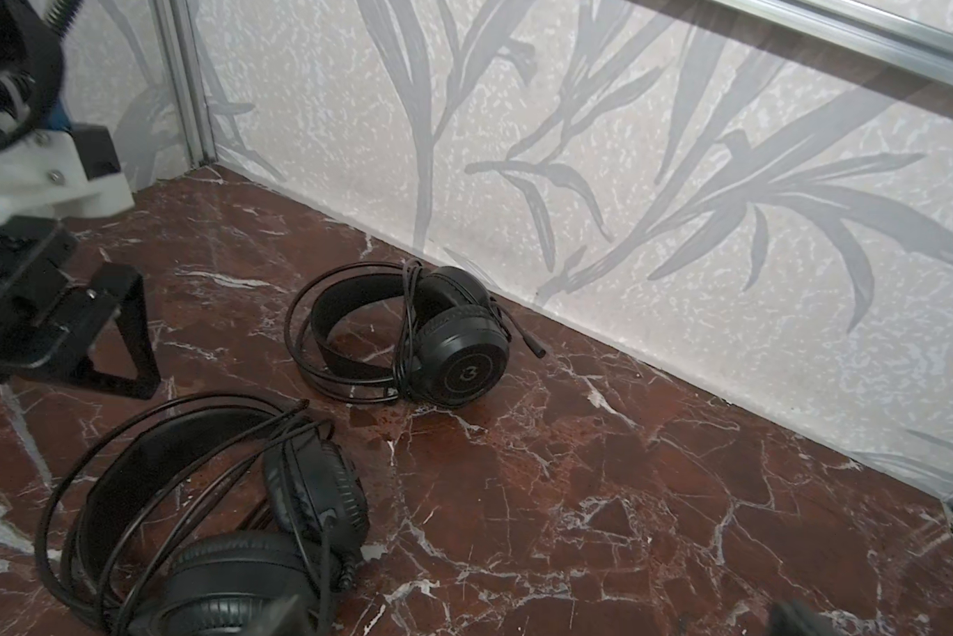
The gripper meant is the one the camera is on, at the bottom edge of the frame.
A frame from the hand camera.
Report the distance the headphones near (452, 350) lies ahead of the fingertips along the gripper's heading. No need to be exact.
0.34 m
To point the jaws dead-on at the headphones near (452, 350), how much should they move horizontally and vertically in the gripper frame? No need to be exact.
0.07 m to the left, 0.11 m down
